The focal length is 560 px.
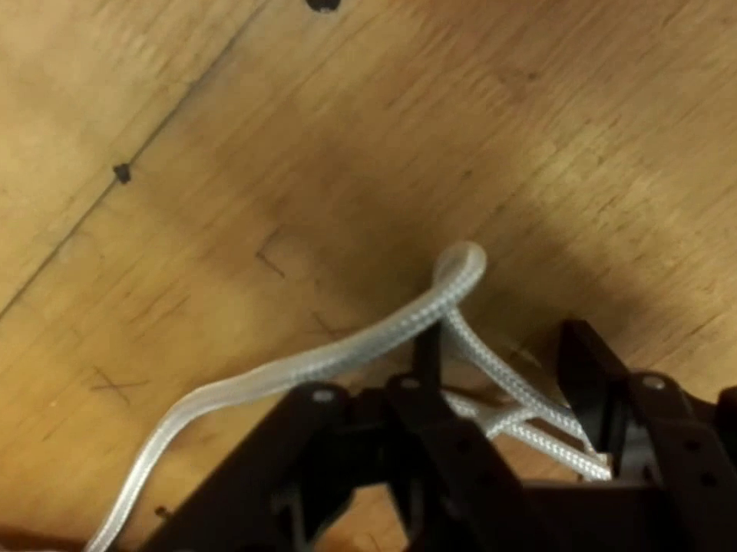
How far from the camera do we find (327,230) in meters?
0.159

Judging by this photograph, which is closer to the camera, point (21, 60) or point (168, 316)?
point (21, 60)

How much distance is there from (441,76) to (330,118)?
0.099ft

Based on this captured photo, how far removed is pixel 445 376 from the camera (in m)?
0.171

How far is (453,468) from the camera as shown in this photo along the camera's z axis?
90 millimetres

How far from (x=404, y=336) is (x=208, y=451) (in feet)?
0.272

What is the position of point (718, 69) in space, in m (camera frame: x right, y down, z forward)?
(0.089, -0.053, 0.139)

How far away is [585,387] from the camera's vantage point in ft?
0.490

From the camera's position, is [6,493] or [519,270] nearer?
[519,270]

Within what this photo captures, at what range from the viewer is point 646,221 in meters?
0.154

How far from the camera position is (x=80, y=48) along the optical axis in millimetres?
144

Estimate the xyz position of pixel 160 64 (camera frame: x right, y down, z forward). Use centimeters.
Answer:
(-5.2, -5.3, 14.4)

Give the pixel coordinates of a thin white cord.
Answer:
(387,329)

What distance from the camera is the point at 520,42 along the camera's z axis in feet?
0.454

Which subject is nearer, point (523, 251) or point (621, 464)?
point (621, 464)

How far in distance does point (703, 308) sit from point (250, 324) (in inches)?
5.33

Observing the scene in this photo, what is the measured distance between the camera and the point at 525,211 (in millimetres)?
154

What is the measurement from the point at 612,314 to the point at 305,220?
0.095 m
